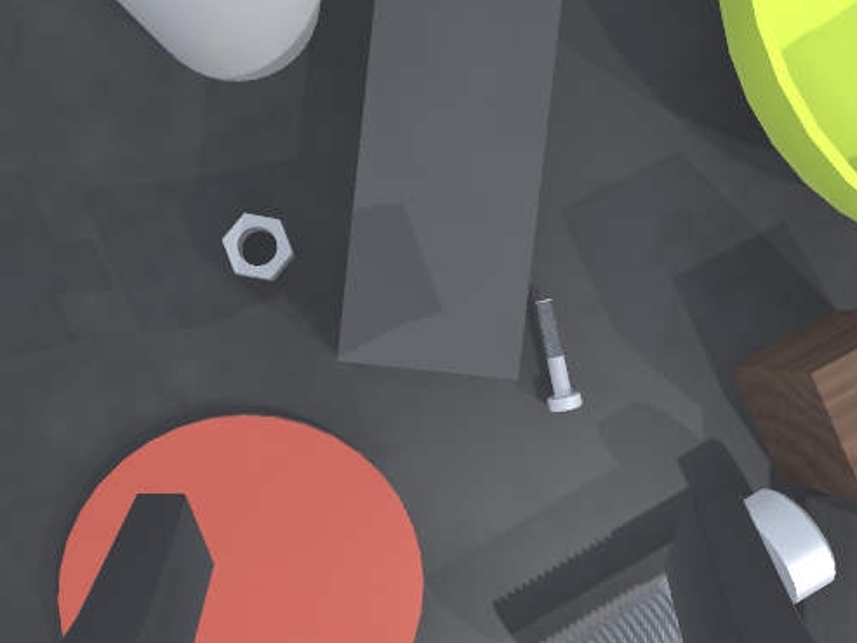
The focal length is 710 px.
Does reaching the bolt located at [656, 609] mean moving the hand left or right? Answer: right
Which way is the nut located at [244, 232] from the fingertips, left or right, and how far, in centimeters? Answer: 5.2 cm left
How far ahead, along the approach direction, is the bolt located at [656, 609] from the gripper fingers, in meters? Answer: 0.031 m
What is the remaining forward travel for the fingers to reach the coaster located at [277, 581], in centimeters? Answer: 3.8 cm
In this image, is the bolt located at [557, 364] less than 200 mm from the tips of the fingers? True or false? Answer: true
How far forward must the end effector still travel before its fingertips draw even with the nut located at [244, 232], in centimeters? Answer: 9.8 cm
